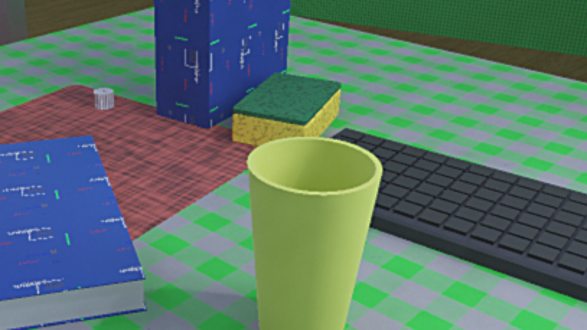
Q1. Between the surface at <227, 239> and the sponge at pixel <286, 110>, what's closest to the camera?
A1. The surface at <227, 239> is closer.

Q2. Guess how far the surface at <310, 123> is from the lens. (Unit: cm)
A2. It's 69 centimetres away.

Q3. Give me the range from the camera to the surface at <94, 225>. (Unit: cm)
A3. Its depth is about 51 centimetres.

